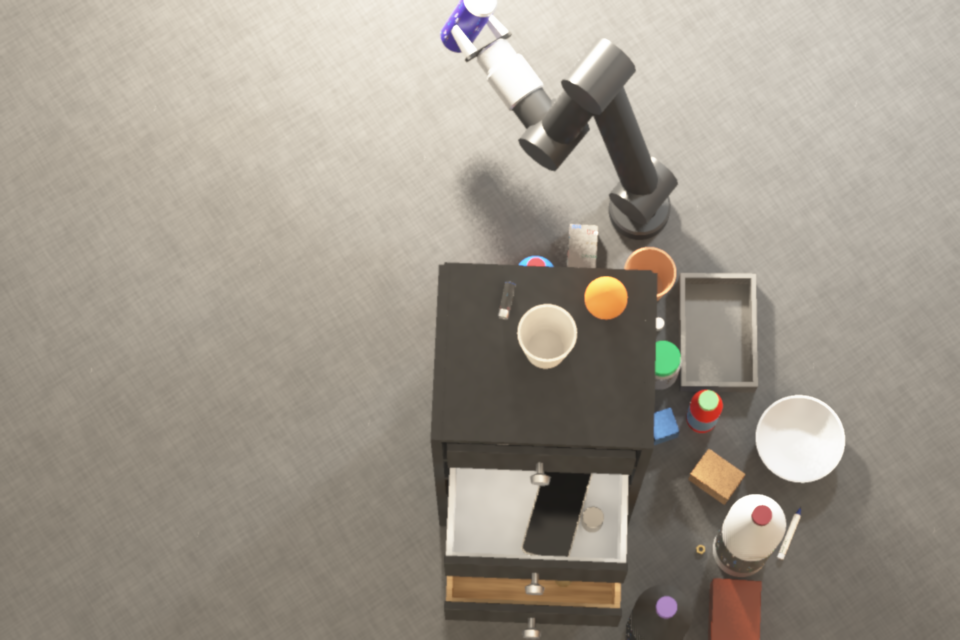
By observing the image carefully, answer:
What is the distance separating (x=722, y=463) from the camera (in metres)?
3.771

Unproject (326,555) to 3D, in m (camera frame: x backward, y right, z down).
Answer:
(-3.781, -0.244, 0.375)

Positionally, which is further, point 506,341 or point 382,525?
point 382,525

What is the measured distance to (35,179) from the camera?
3946 mm

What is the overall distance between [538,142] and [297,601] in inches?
32.30

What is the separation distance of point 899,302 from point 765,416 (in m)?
0.307

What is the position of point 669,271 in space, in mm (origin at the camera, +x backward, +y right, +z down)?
(-3840, 306, -78)

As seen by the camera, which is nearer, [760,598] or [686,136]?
[760,598]

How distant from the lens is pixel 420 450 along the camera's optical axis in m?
3.825

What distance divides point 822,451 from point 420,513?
65.3 centimetres

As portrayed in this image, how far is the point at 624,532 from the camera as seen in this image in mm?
3295

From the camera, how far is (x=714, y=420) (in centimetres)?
376.0

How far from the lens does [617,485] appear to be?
3401 millimetres

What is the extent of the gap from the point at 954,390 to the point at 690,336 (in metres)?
0.435

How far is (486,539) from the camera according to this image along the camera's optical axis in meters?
3.381

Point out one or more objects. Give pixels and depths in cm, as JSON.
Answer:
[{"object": "bottle", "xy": [704, 411], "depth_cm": 373.0}, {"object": "bowl", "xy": [800, 438], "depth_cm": 382.5}]

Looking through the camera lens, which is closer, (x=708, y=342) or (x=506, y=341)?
(x=506, y=341)

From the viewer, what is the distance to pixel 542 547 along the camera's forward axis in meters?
3.370
